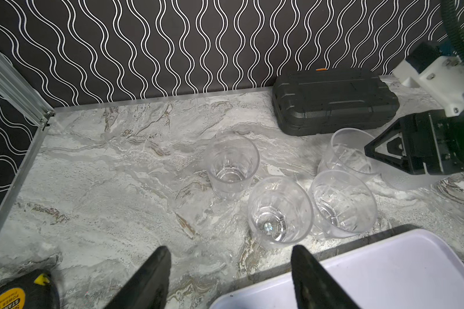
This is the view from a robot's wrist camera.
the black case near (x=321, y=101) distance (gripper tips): 37 cm.
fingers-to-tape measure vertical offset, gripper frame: Down: 17 cm.
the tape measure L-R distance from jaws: Left: 25 cm.
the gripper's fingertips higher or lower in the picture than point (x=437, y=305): Higher.
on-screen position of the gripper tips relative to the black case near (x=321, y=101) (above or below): Below.
